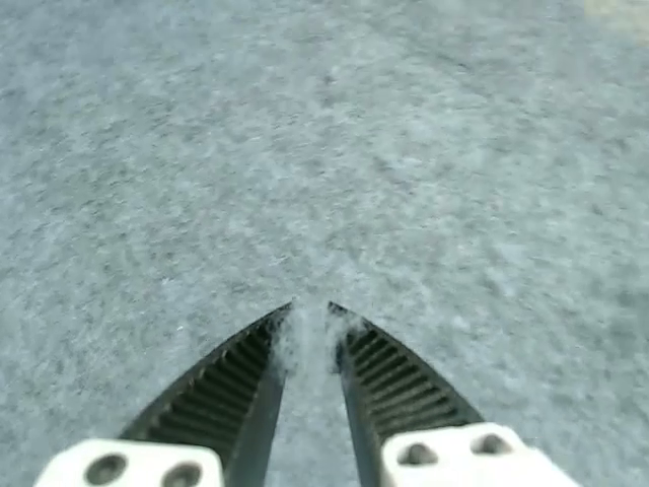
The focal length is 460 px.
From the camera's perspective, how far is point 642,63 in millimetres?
195

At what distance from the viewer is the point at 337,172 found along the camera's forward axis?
0.628 feet

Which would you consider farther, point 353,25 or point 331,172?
point 353,25

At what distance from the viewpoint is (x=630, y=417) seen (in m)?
0.15

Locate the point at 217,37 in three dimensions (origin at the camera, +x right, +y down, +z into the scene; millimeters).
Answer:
(-52, -99, 223)

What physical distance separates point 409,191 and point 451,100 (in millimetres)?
47

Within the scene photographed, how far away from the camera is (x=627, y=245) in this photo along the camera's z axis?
0.557 ft

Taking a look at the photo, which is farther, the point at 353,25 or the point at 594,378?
the point at 353,25

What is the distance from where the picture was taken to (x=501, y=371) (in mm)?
159

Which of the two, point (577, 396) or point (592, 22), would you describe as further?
point (592, 22)

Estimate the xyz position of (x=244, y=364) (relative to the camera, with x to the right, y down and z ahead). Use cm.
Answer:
(-1.9, 2.9, 10.8)

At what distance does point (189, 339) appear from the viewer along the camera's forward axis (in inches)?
6.81

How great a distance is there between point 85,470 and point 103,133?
175 mm

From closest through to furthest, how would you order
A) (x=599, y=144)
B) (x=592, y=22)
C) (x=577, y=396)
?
(x=577, y=396) < (x=599, y=144) < (x=592, y=22)

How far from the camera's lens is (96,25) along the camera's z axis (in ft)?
0.77

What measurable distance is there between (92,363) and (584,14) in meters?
0.26

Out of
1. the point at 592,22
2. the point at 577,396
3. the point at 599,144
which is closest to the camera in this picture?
the point at 577,396

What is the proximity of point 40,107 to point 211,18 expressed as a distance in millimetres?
92

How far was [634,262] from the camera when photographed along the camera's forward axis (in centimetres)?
16.7

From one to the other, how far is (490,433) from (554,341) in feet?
0.32

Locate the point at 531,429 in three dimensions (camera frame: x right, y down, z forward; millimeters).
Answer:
(68, 62, 152)

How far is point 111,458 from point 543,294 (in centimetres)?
14.7

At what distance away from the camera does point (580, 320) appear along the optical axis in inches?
6.38
